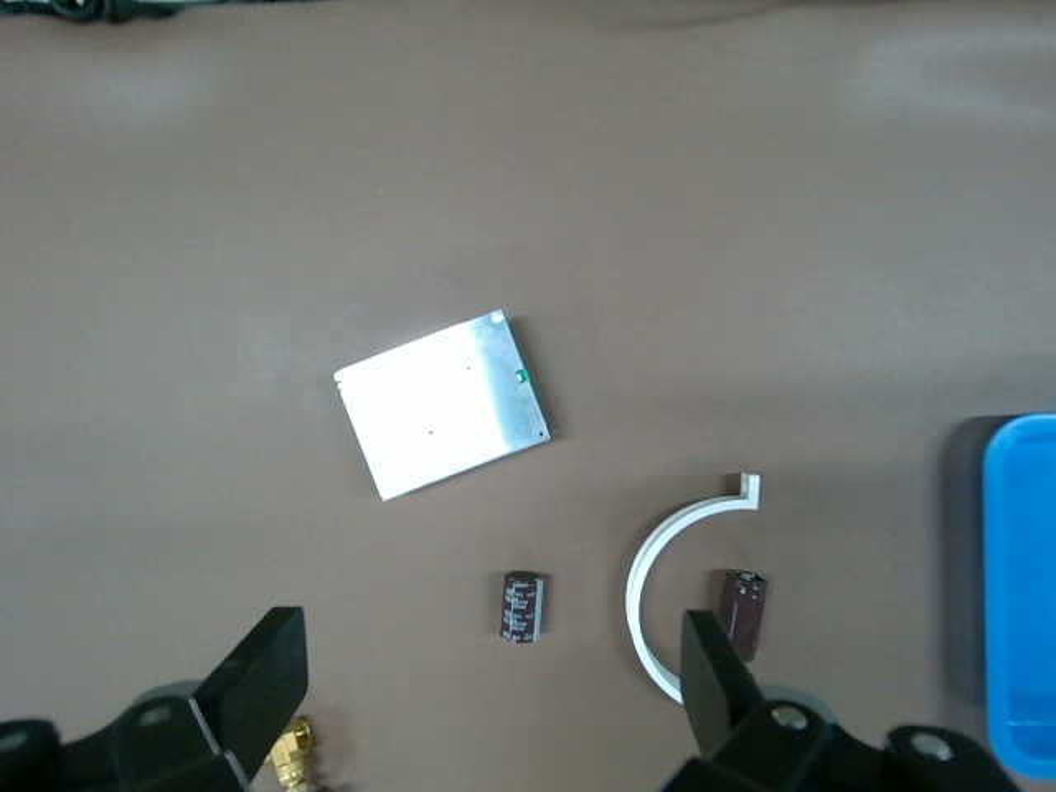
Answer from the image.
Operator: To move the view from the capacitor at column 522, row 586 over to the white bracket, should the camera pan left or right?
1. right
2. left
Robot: 1. right
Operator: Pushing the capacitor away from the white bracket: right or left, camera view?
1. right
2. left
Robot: 2. left
